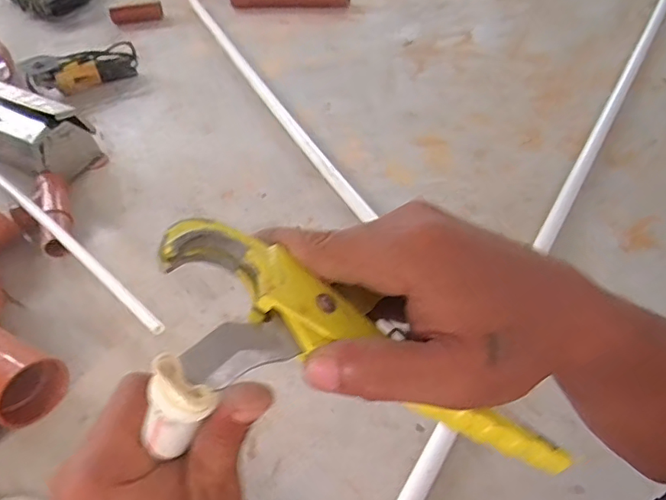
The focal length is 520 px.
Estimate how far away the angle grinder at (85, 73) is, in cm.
146.3
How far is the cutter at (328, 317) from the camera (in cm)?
22.5
